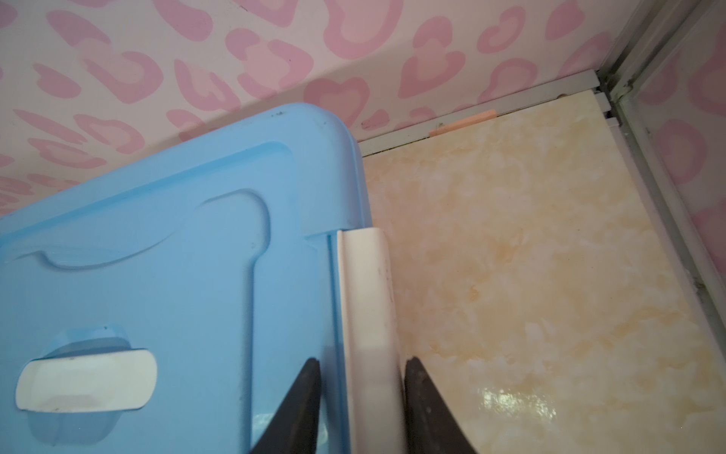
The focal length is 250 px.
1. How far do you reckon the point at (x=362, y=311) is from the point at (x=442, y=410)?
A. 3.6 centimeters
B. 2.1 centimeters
A
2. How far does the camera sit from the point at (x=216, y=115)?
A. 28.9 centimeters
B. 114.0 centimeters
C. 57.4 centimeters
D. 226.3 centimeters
A
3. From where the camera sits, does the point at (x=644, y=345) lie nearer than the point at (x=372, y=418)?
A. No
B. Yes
A
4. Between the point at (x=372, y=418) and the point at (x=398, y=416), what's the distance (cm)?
0.8 centimeters
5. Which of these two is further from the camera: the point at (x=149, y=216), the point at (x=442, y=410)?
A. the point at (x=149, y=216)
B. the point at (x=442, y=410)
A
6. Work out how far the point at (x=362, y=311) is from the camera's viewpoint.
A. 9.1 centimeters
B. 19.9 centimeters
A
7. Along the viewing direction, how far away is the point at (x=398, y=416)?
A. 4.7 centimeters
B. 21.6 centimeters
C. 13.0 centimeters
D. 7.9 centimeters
D
